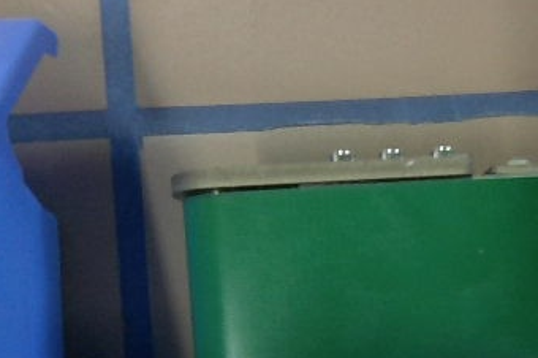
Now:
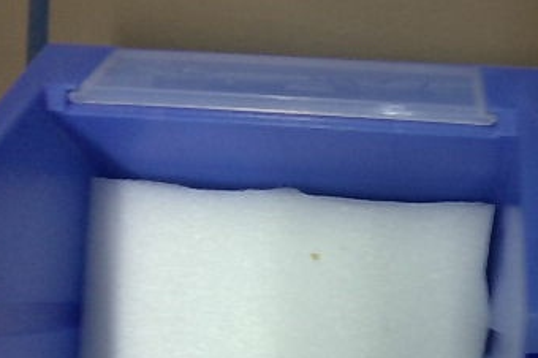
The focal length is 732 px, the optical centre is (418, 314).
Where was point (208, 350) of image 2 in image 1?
out of view
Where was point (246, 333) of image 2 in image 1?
out of view
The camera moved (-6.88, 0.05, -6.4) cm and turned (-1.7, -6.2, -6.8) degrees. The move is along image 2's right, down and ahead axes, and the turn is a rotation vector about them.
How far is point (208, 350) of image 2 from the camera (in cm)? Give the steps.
In image 1: out of view, so can't triangulate
Depth: about 30.7 cm
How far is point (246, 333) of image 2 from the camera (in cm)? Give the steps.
In image 1: out of view, so can't triangulate
Depth: about 30.7 cm
